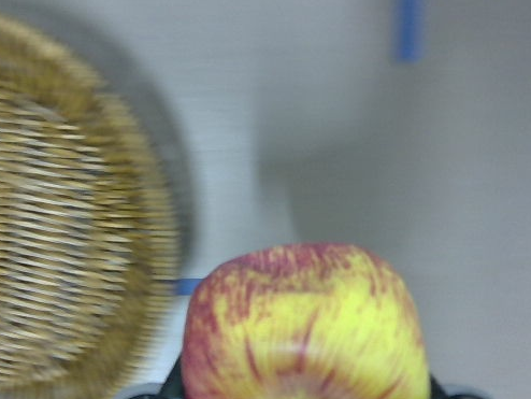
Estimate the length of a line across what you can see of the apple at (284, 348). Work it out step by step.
Actual span ≈ 5.5 cm
Opposite edges: (182, 348), (424, 348)
Span in pixels = 424 - 182 = 242 px
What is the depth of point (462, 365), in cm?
28.6
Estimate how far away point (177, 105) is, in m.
0.269
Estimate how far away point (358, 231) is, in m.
0.276
